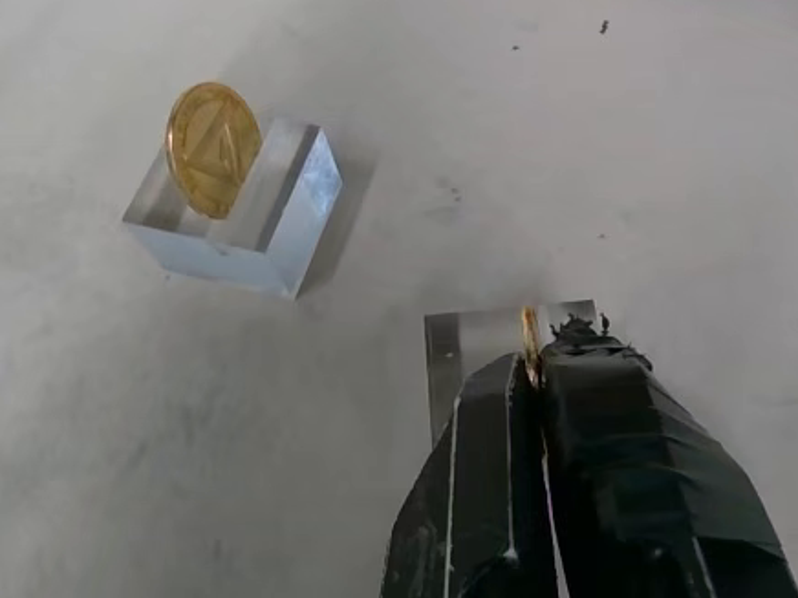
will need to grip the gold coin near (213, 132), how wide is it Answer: around 1.8 centimeters
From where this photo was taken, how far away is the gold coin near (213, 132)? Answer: around 13.4 centimeters
